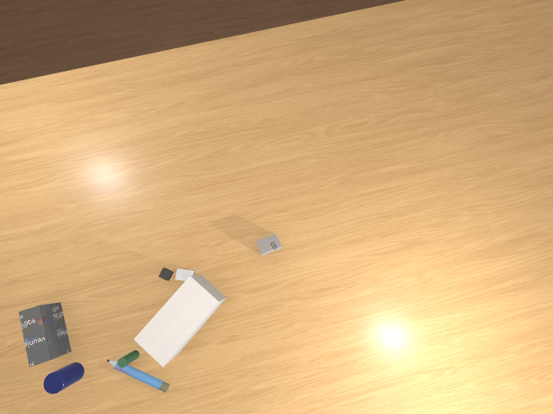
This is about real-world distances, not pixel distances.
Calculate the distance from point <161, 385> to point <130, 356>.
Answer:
Around 9.4 cm.
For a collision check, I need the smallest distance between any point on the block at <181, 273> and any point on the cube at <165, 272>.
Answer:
Around 1.0 cm.
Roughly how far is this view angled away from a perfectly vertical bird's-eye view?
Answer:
Around 10°.
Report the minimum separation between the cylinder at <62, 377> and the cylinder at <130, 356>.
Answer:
Around 10.4 cm.
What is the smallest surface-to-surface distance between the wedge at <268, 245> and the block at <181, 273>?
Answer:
Around 15.6 cm.
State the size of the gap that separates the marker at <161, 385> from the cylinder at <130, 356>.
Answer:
Around 1.3 cm.
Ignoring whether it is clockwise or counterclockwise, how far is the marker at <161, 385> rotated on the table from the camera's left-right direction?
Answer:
Around 24°.
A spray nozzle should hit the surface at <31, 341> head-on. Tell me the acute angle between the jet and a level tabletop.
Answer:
Around 90°.
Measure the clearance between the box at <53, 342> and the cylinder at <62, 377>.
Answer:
Around 2.4 cm.
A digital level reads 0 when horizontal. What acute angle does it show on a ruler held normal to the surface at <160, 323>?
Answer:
Around 90°.
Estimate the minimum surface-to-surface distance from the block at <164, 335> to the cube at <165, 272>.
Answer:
Around 4.8 cm.
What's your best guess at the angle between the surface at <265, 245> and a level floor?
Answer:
Around 63°.
